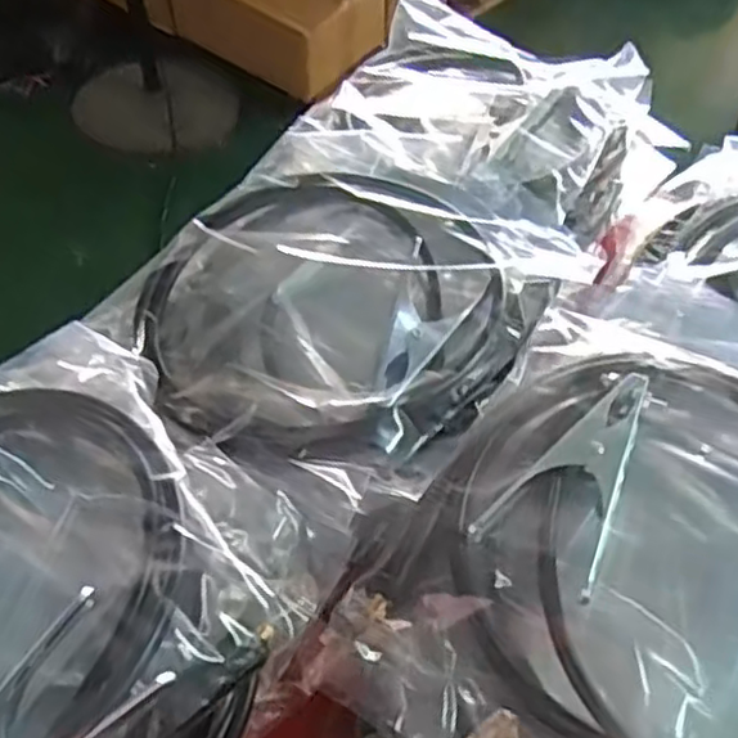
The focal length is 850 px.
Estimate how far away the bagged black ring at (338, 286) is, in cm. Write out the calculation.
Edges: (206, 437), (486, 183)
True span ≈ 24.8 cm
Span in pixels = sqrt((486 - 206)^2 + (437 - 183)^2) = 378 px
Depth = focal length * true span / span in pixels = 850 * 24.8 / 378 = 55.8 cm
